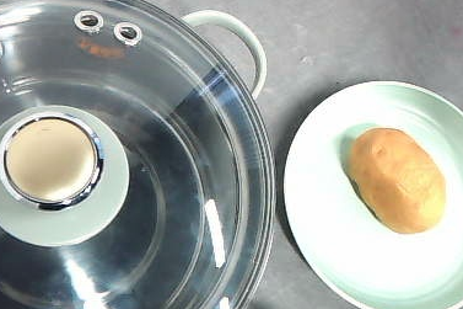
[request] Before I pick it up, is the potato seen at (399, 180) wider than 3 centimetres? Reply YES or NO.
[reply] YES
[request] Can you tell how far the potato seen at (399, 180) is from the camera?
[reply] Around 442 millimetres.
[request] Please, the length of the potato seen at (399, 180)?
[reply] around 92 millimetres
